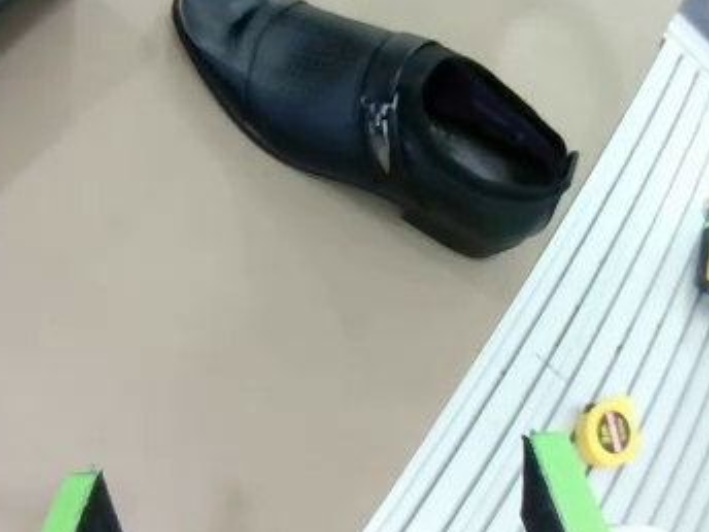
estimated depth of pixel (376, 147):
0.427 metres
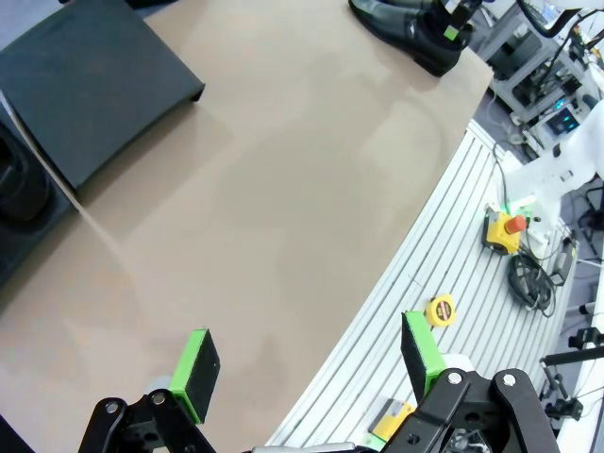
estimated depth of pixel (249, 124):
0.482 metres
